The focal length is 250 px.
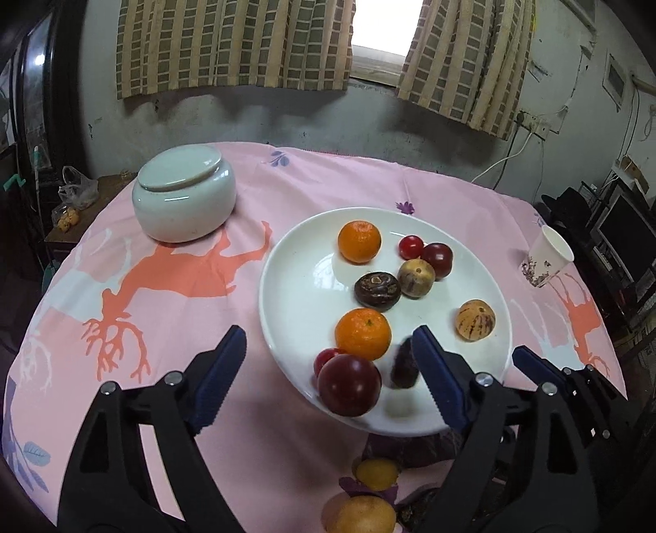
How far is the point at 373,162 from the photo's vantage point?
44.9 centimetres

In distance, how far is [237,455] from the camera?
0.430ft

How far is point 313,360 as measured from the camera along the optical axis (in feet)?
0.62

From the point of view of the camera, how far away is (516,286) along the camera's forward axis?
0.29 m

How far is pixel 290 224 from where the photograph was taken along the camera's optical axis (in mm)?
303

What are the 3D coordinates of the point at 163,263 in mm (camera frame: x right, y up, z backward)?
(-183, -4, -238)

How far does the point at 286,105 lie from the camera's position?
77.4 centimetres

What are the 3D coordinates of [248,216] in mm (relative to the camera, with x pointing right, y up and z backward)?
(-100, 55, -303)

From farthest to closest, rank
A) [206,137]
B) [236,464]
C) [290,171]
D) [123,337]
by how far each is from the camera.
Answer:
[206,137]
[290,171]
[123,337]
[236,464]

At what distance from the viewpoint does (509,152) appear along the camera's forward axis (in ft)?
2.65

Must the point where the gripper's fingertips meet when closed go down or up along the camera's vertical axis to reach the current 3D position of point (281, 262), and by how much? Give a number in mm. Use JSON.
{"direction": "up", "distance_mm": 33}

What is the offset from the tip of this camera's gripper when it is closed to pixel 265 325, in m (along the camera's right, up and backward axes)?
(-0.046, -0.014, -0.048)

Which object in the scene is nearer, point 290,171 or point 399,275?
point 399,275

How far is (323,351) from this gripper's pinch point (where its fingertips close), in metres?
0.05

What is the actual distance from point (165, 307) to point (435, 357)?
22.9cm

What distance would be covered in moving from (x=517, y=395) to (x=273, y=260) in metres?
0.21

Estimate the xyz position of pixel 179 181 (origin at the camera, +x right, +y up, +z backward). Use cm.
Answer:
(-15.2, 8.0, -21.6)

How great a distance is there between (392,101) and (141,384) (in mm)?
981

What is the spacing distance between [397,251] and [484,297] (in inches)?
4.69

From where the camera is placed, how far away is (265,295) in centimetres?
20.0

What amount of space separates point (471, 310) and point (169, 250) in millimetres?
330

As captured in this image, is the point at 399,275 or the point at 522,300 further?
the point at 522,300

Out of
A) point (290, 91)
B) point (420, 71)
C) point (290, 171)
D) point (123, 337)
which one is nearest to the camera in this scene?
point (123, 337)

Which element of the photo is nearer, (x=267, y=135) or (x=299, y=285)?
(x=299, y=285)

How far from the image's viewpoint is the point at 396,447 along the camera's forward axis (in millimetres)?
150

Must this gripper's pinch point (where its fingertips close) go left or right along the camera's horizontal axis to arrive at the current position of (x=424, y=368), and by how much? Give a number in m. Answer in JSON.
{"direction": "right", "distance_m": 0.042}

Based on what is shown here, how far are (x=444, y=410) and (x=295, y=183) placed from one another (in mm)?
342
